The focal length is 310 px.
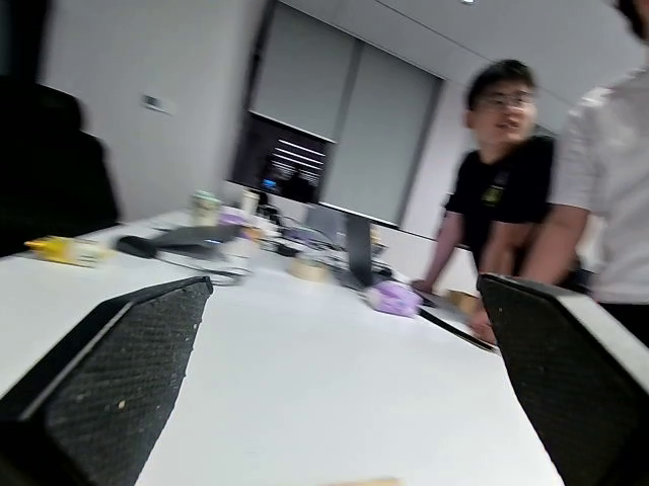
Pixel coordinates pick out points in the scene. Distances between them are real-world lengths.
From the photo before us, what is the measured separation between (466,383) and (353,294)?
0.44 meters

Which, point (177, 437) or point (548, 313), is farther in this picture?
point (177, 437)

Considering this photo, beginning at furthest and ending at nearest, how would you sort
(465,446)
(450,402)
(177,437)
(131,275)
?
(131,275), (450,402), (465,446), (177,437)

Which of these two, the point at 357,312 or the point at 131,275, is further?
the point at 357,312

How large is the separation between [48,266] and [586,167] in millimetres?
1155

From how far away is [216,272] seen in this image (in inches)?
28.46

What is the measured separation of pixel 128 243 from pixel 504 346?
2.607 feet

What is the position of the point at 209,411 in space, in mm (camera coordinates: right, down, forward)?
(-122, 145, 299)

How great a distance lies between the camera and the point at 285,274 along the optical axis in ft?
2.98

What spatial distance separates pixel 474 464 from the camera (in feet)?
1.09

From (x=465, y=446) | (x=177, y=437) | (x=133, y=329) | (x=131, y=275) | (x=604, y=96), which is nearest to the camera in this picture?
(x=133, y=329)

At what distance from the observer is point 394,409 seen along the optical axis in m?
0.39

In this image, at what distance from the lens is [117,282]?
520 mm

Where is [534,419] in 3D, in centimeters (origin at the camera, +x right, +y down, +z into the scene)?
(4.5, 3.6, 7.0)

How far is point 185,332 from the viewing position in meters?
0.08

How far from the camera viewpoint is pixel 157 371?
7.1 centimetres

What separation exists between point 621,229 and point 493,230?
0.33 meters

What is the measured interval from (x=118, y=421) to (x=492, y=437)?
0.45 m

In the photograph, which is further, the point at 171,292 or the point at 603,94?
the point at 603,94

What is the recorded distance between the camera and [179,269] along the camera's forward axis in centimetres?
67.6

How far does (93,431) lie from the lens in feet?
0.17

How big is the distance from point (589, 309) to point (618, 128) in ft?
2.95

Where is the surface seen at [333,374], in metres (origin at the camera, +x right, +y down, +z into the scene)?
(-0.003, 0.157, 0.433)
